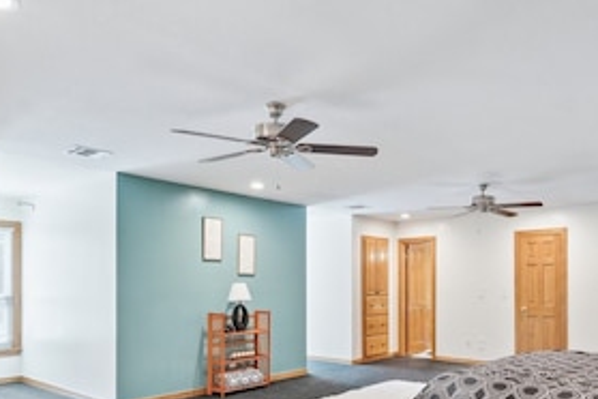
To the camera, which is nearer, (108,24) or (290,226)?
(108,24)

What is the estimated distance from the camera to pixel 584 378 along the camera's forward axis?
10.9 feet

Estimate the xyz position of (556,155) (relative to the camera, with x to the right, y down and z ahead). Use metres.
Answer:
(2.28, -0.37, 4.57)

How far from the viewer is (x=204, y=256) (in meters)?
6.57

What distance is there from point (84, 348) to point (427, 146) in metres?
4.35

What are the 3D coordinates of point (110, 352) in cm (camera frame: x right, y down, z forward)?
(-190, 164, 578)

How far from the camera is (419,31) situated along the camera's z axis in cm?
255

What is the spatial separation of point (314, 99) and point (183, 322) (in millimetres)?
3726

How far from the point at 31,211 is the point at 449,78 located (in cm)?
614

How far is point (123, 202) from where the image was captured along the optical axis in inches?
235

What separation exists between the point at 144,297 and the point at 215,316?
83 cm

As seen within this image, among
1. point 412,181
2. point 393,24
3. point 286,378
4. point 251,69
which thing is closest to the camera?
point 393,24

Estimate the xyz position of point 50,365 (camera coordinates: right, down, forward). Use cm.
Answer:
(-292, 206, 681)

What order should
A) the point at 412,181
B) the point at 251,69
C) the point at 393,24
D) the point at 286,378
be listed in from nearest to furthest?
the point at 393,24 < the point at 251,69 < the point at 412,181 < the point at 286,378

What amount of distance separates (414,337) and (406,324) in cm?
27

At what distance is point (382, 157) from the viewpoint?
489cm

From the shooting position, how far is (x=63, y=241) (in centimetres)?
672

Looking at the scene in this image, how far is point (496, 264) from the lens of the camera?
310 inches

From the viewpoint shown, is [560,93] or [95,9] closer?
[95,9]

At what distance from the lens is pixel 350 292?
854cm

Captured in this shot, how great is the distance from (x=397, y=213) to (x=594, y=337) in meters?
3.46

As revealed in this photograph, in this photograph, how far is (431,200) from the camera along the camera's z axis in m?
7.11

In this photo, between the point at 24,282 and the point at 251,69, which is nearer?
the point at 251,69
